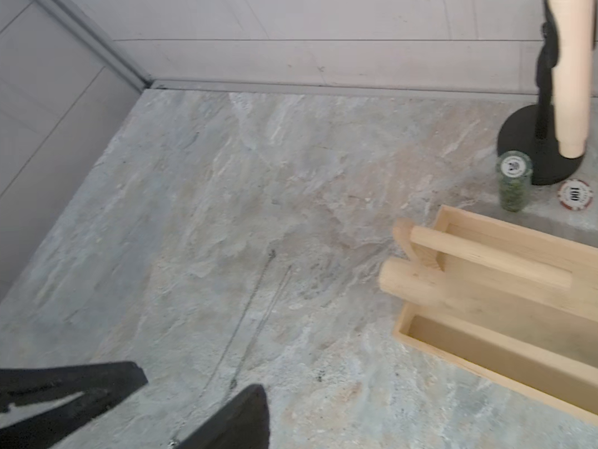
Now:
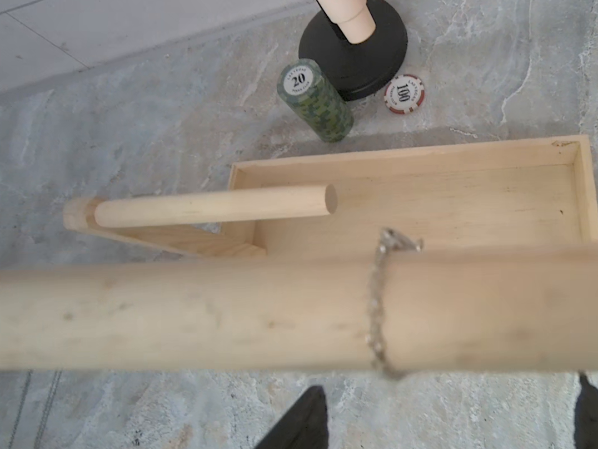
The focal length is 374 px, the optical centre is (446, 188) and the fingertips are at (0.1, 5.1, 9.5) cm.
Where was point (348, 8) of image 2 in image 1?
[578, 138]
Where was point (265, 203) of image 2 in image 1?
[529, 269]
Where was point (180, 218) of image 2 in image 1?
[463, 255]
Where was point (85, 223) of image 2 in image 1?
[398, 234]
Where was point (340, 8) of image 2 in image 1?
[573, 136]
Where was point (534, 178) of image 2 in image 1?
out of view
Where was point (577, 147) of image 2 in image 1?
out of view
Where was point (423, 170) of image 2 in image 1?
[582, 261]
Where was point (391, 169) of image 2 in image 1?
[559, 252]
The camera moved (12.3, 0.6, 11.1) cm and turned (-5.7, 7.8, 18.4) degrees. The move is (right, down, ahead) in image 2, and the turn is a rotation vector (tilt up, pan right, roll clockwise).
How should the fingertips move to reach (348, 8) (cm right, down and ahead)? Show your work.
Same point in image 1: (578, 138)
Lens distortion: small
Without the rotation = (578, 138) rotated by (5.7, -7.8, -18.4) degrees = (498, 71)
Parallax in x = 498 − 348 = 150 px
Pixels from centre = 498 − 446 = 52 px
Depth = (focal length × move right − pixels from centre × move ahead) ÷ parallax = (374 × 12.3 − 52 × 11.1) ÷ 150 = (4600.2 − 577.2) ÷ 150 = 4023 ÷ 150 = 26.8 cm
Right of the camera ≈ -7.0 cm
Down from the camera ≈ -12.0 cm
From the fingertips = (right, down, depth) − fingertips = (-7.0, -12.0, 26.8) − (0.1, 5.1, 9.5) = (-7.1, -17.1, 17.3) cm
Between the fingers? no
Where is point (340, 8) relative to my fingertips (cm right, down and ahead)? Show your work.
Same point in image 1: (573, 136)
Lens distortion: small
Without the rotation = (573, 136) rotated by (5.7, -7.8, -18.4) degrees = (493, 71)
Parallax in x = 493 − 340 = 153 px
Pixels from centre = 493 − 446 = 47 px
Depth = (focal length × move right − pixels from centre × move ahead) ÷ parallax = (374 × 12.3 − 47 × 11.1) ÷ 153 = (4600.2 − 521.7) ÷ 153 = 4078.5 ÷ 153 = 26.7 cm
Right of the camera ≈ -7.6 cm
Down from the camera ≈ -12.0 cm
From the fingertips = (right, down, depth) − fingertips = (-7.6, -12.0, 26.7) − (0.1, 5.1, 9.5) = (-7.7, -17.1, 17.2) cm
Between the fingers? no
